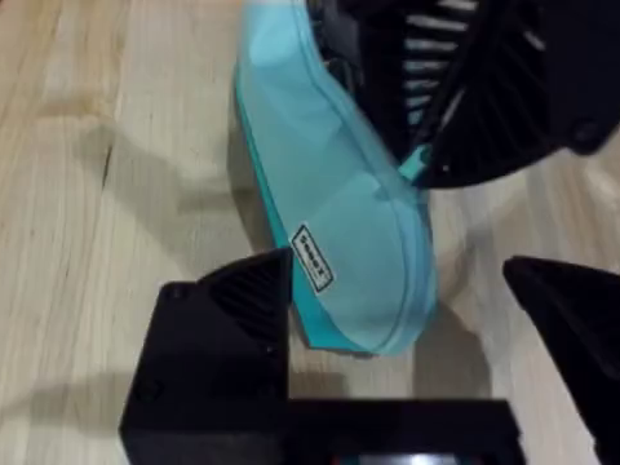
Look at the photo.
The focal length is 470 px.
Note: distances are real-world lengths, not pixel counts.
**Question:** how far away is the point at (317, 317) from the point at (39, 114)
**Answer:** 21.7 centimetres

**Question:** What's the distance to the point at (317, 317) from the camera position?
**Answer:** 24.8 centimetres

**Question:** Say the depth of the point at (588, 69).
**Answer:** 11.7 centimetres

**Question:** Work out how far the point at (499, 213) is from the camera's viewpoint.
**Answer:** 32.6 centimetres

